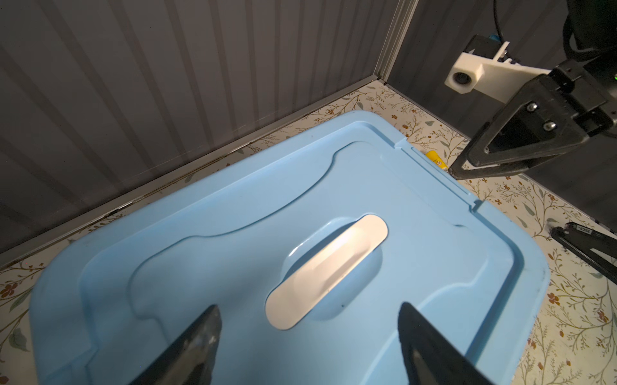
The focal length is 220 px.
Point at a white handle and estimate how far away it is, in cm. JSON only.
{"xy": [296, 295], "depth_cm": 14.6}
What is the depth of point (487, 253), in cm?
18.8
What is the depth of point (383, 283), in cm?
16.0
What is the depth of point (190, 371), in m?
0.071
